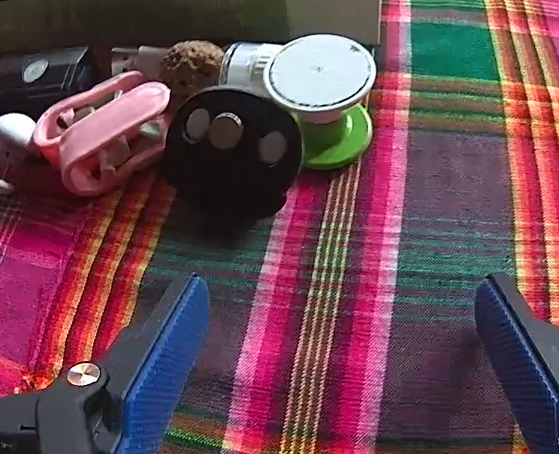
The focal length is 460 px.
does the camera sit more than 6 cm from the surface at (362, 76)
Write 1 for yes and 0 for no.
1
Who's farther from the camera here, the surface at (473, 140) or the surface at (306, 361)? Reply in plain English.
When the surface at (473, 140) and the surface at (306, 361) are compared by camera distance, the farther is the surface at (473, 140).
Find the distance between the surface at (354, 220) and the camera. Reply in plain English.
The surface at (354, 220) is at a depth of 14 cm.
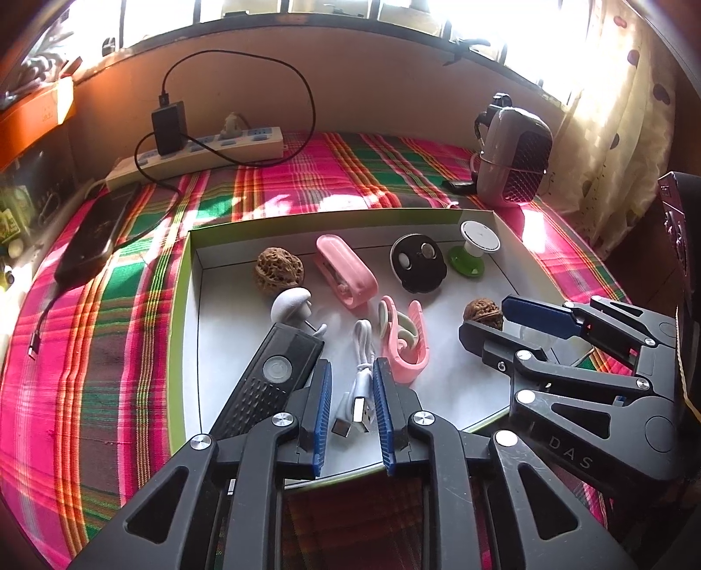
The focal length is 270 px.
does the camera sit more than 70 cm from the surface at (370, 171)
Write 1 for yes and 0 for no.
0
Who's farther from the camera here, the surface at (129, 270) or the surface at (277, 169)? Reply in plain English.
When the surface at (129, 270) and the surface at (277, 169) are compared by camera distance, the farther is the surface at (277, 169).
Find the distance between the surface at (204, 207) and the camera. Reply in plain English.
The surface at (204, 207) is at a depth of 22 cm.
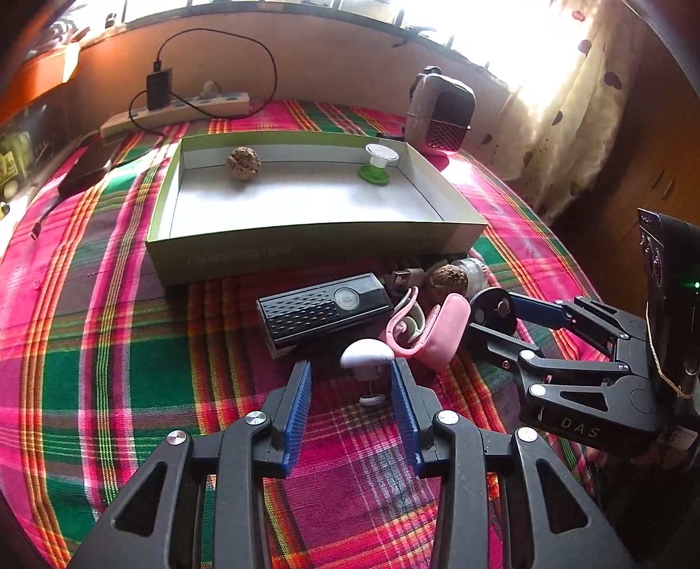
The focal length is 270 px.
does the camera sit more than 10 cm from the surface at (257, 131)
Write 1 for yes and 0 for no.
1
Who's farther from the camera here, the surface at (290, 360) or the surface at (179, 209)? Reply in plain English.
When the surface at (290, 360) and the surface at (179, 209) are compared by camera distance, the farther is the surface at (179, 209).
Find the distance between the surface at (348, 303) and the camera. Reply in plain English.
The surface at (348, 303) is at a depth of 13 cm.
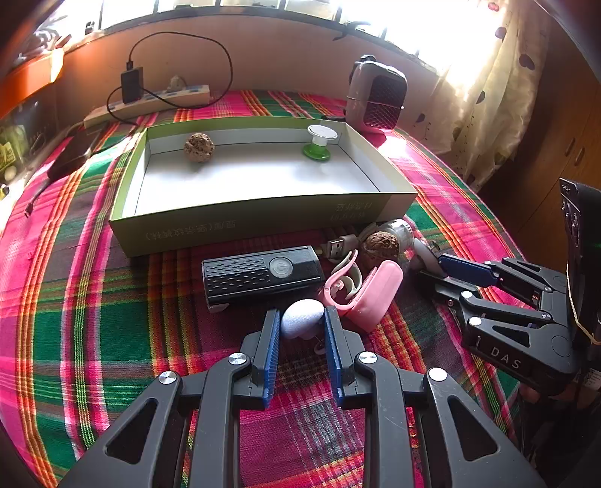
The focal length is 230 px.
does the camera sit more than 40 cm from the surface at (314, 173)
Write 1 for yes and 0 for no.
0
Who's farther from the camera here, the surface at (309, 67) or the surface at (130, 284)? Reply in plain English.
When the surface at (309, 67) and the surface at (130, 284) are compared by camera distance, the farther is the surface at (309, 67).
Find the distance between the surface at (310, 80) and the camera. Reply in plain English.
The surface at (310, 80) is at a depth of 45 cm.
